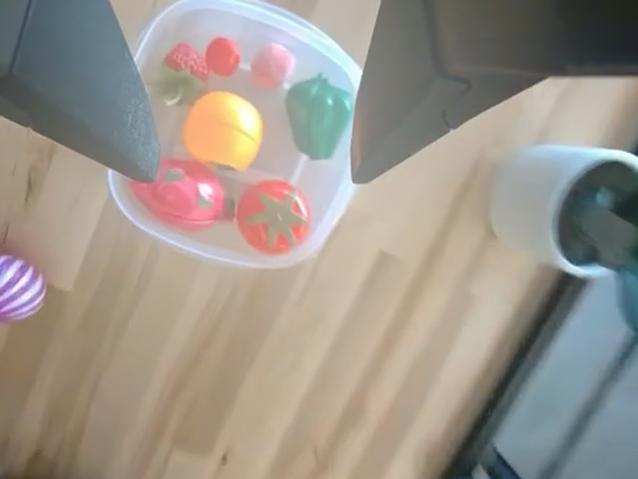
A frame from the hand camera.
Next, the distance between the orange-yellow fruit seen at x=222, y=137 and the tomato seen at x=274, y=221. 6.4cm or so.
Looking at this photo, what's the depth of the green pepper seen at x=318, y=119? Roughly 28.9cm from the viewpoint.
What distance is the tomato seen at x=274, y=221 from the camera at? 28.9cm.
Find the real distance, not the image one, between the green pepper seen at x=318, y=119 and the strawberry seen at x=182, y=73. 9.3cm or so.
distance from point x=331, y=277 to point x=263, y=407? It comes to 13.2cm.
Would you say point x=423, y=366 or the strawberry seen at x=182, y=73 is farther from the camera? Probably point x=423, y=366.
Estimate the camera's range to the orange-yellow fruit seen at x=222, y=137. The depth is 26.6cm.
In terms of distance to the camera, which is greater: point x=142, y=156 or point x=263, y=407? Point x=263, y=407, by depth.
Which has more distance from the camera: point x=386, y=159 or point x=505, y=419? Point x=505, y=419 is farther.
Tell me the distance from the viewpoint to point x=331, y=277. About 36.1cm.
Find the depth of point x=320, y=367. Estimated at 38.1cm.
